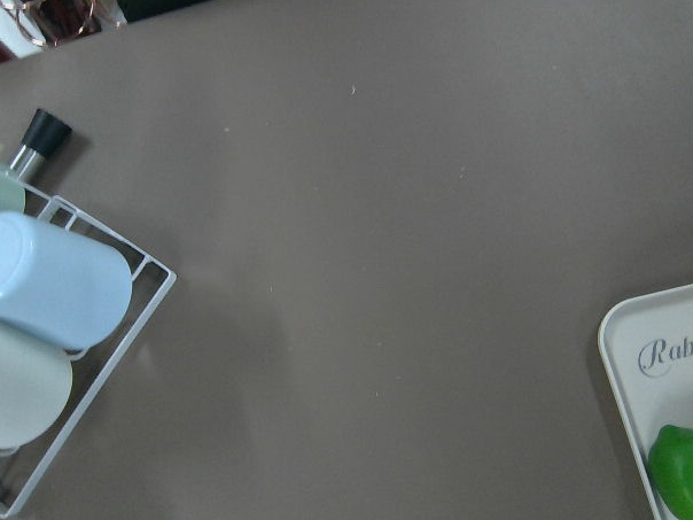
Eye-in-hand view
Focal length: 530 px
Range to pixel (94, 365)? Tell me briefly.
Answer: Relative to the camera, pixel (94, 365) sits at a depth of 439 mm.
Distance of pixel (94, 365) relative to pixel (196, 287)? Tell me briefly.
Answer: Going straight from pixel (196, 287) to pixel (94, 365) covers 105 mm.
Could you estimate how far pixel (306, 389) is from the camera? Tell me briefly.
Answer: In camera coordinates, pixel (306, 389) has a depth of 429 mm.
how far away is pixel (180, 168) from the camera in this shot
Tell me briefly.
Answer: Pixel (180, 168) lies at roughly 478 mm from the camera.
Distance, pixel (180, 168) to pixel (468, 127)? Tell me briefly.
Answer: The distance from pixel (180, 168) to pixel (468, 127) is 259 mm.
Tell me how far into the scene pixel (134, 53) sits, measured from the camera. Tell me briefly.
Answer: Seen from the camera, pixel (134, 53) lies at a depth of 507 mm.
